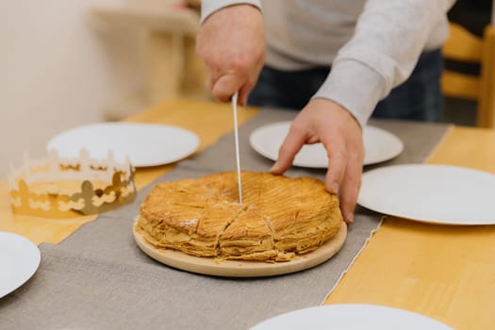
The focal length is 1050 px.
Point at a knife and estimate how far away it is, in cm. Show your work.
Pixel: (237, 144)
Opposite edges: (236, 91), (240, 203)
Size in the image = √((240 - 236)² + (203 - 91)²) = 112 px
True size ≈ 16.5 cm
Depth = focal length × true size / size in the image = 1050 × 16.5 / 112 = 154.7 cm
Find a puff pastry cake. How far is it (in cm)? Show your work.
Pixel: (240, 224)
Opposite edges: (139, 217), (340, 215)
Size in the image = √((340 - 139)² + (217 - 215)²) = 201 px
True size ≈ 27.0 cm
Depth = focal length × true size / size in the image = 1050 × 27.0 / 201 = 141.0 cm
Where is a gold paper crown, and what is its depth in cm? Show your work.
Pixel: (70, 186)
Opposite edges: (9, 189), (133, 181)
Size in the image = √((133 - 9)² + (189 - 181)²) = 124 px
True size ≈ 18.8 cm
Depth = focal length × true size / size in the image = 1050 × 18.8 / 124 = 159.2 cm
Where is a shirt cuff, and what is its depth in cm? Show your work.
Pixel: (354, 88)
Opposite edges: (329, 74), (377, 103)
Size in the image = √((377 - 329)² + (103 - 74)²) = 56 px
True size ≈ 8.5 cm
Depth = focal length × true size / size in the image = 1050 × 8.5 / 56 = 159.4 cm
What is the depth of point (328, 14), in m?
2.030
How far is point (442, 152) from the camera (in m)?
1.860
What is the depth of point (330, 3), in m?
2.020
